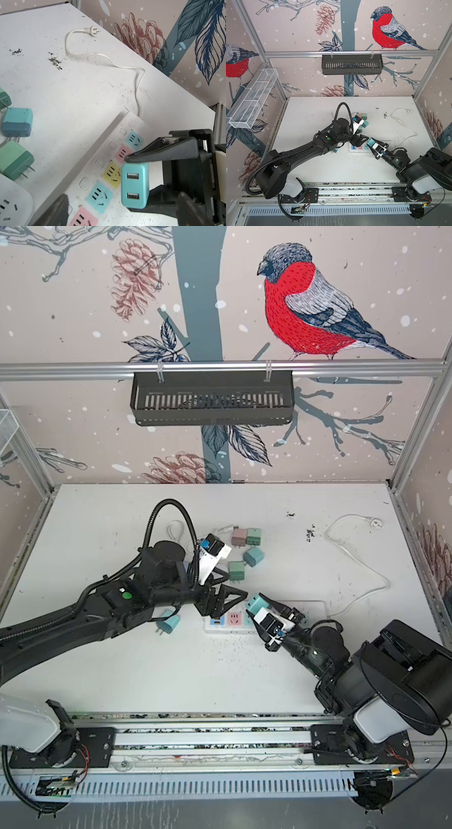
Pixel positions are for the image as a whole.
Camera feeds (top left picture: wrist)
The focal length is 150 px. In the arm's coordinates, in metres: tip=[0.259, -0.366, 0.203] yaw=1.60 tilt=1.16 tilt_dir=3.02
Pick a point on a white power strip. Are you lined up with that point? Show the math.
White power strip: pixel (113, 153)
Going straight down, the gripper lands at: (85, 223)
Error right in the image ~ 0.039 m
Error up in the image ~ 0.105 m
Image right, in the arm's axes = (cos(yaw), sin(yaw)) = (cos(1.60), sin(1.60)) = (-0.029, 1.000)
Image up, in the arm's axes = (-sin(yaw), cos(yaw)) = (-1.000, -0.029)
Move = error right * image right + error up * image up = 0.039 * (-0.029, 1.000) + 0.105 * (-1.000, -0.029) = (-0.106, 0.036) m
New position = tip + move = (0.259, -0.366) + (-0.106, 0.036) = (0.153, -0.330) m
Length of the move = sqrt((-0.106)**2 + 0.036**2) = 0.112 m
Lined up (within 0.02 m)? 0.112 >= 0.02, so no
